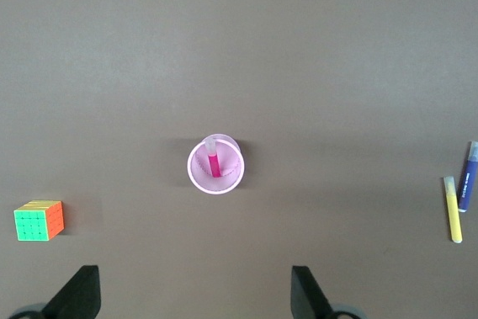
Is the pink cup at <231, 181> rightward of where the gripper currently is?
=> yes
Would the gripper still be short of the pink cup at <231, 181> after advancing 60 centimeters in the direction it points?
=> no
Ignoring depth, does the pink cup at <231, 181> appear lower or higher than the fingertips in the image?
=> higher
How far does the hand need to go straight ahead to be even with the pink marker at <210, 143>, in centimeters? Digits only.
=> 34
